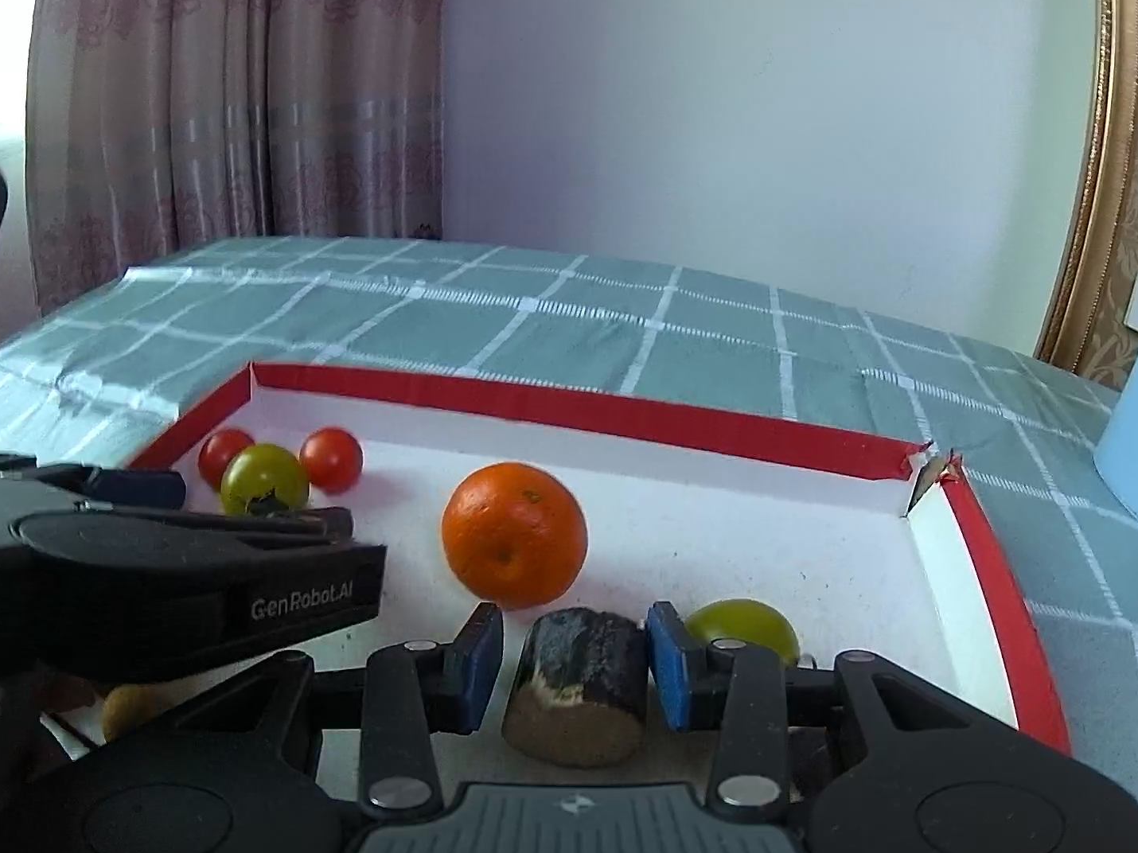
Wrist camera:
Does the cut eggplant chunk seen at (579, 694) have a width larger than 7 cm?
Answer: no
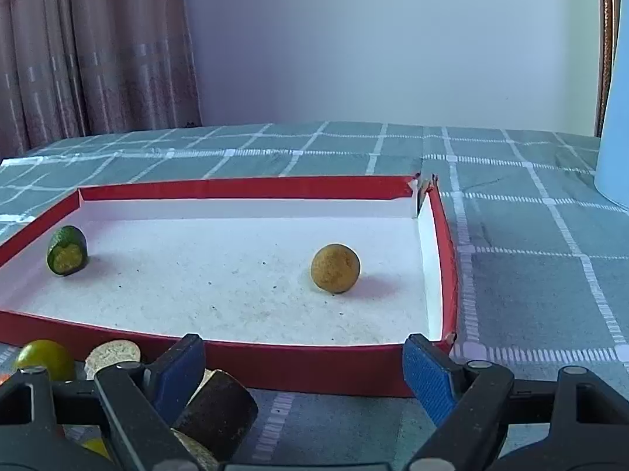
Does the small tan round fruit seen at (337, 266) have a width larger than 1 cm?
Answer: yes
